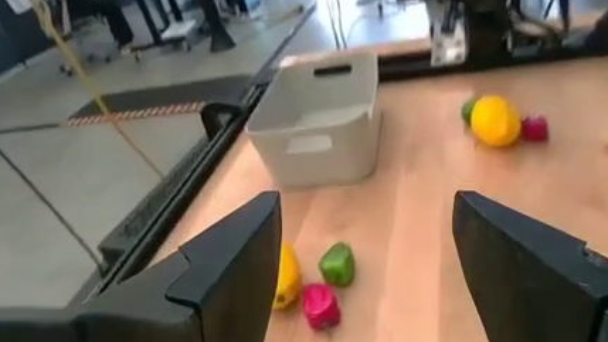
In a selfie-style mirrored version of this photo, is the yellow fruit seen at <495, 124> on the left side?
Yes
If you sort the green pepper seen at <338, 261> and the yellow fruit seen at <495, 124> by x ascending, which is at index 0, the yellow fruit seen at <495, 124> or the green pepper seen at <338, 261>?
The green pepper
